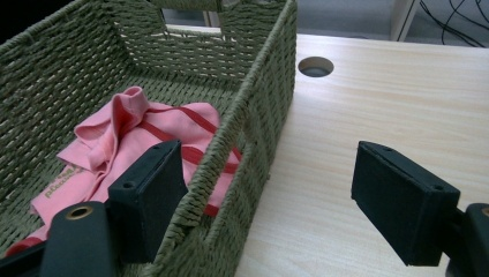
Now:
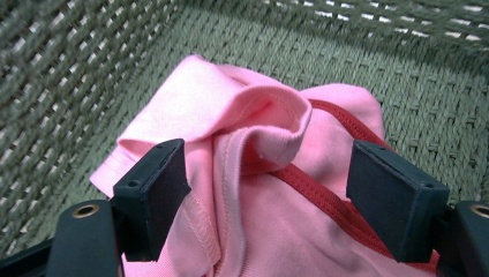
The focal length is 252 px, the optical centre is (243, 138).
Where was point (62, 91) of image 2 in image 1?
[47, 114]
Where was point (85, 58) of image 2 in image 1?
[63, 98]
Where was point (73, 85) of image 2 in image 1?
[54, 111]
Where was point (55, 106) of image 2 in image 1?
[42, 121]
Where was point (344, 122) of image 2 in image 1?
[190, 116]
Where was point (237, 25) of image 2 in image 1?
[157, 83]
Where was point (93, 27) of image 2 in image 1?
[70, 82]
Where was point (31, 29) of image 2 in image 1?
[37, 81]
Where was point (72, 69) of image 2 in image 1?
[54, 103]
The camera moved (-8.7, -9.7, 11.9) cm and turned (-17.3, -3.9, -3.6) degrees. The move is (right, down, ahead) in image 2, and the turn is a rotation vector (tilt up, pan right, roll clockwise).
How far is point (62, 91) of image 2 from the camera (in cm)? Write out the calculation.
In image 1: (47, 114)
Lens distortion: small
With the camera's turn undone = (47, 114) rotated by (17.3, 3.9, 3.6) degrees = (63, 23)
Shift in y = 23 − 91 = -68 px
Pixels from centre = 23 − 138 = -115 px
Depth = (focal length × move down − pixels from centre × move ahead) / shift = (252 × (-9.7) − (-115) × 11.9) / (-68) = (-2444.4 − (-1368.5)) / (-68) = -1075.9 / (-68) = 15.8 cm
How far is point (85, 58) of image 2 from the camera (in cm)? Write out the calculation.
In image 1: (63, 98)
Lens distortion: small
With the camera's turn undone = (63, 98) rotated by (17.3, 3.9, 3.6) degrees = (76, 5)
Shift in y = 5 − 58 = -53 px
Pixels from centre = 5 − 138 = -133 px
Depth = (focal length × move down − pixels from centre × move ahead) / shift = (252 × (-9.7) − (-133) × 11.9) / (-53) = (-2444.4 − (-1582.7)) / (-53) = -861.7 / (-53) = 16.3 cm
